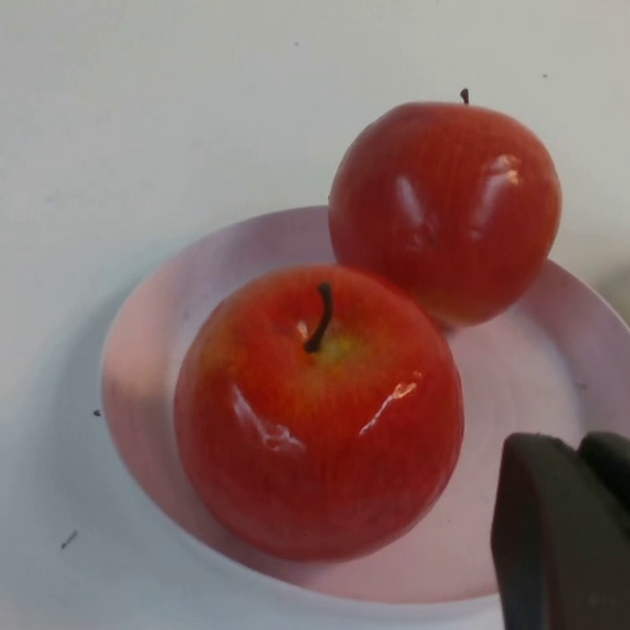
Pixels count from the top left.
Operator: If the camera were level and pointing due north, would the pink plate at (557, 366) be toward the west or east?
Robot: east
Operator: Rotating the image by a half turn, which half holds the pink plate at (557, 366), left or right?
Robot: left
